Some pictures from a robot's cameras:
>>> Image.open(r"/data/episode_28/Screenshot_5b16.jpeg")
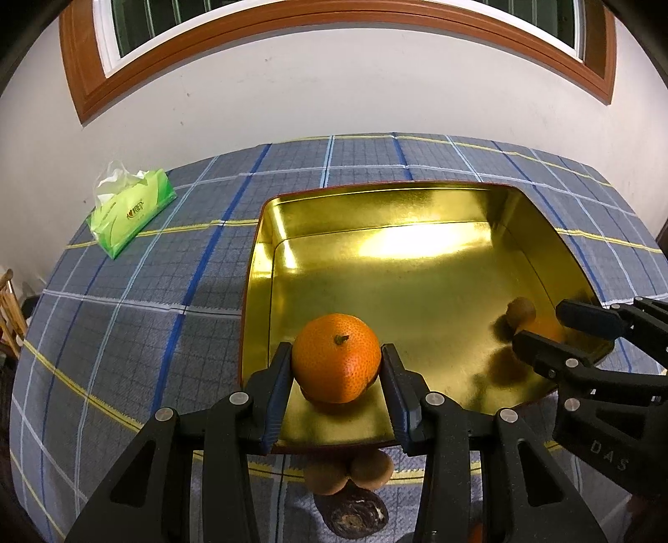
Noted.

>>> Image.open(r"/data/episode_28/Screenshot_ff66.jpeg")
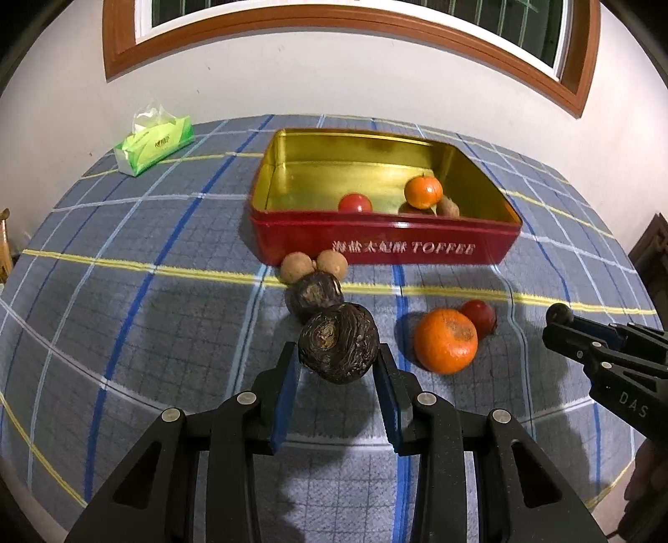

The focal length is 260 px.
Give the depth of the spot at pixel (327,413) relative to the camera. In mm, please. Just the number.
134
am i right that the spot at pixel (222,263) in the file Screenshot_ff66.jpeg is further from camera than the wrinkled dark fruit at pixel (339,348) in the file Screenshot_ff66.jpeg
yes
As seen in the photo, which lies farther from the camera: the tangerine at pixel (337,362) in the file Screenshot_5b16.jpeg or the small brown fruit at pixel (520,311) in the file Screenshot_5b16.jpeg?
small brown fruit
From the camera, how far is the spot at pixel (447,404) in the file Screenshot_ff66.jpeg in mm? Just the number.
72
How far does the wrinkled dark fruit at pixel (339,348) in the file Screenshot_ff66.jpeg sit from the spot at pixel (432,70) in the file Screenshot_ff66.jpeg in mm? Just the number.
705
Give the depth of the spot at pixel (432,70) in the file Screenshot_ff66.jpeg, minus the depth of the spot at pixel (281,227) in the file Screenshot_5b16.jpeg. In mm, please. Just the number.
239
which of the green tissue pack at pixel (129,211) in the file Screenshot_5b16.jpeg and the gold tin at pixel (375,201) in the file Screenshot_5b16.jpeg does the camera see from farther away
green tissue pack
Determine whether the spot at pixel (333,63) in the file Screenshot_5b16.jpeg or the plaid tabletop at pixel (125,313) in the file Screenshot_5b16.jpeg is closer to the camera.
plaid tabletop at pixel (125,313) in the file Screenshot_5b16.jpeg
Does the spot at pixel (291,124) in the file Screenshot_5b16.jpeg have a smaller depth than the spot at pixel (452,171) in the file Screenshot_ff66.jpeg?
no
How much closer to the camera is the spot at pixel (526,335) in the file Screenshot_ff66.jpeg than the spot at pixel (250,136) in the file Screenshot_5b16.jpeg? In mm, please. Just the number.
312
